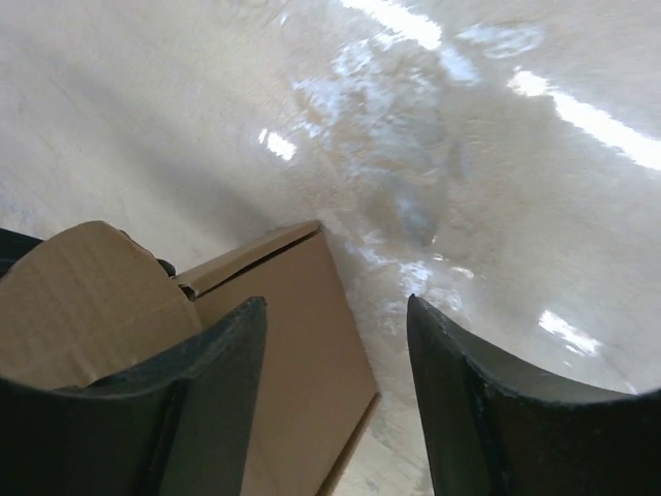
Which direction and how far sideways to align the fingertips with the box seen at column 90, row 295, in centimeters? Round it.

Left: 8 centimetres

